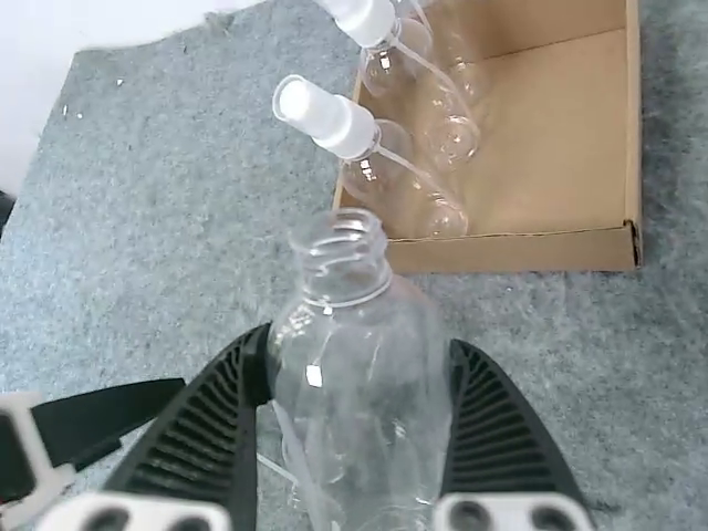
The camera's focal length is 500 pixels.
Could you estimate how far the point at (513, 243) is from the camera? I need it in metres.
~0.233 metres
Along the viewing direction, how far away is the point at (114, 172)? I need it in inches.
~21.7 inches
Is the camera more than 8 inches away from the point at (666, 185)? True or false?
true
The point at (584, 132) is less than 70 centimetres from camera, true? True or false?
true
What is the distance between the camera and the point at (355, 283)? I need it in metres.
~0.122 metres
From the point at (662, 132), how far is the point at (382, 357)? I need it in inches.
~9.1 inches
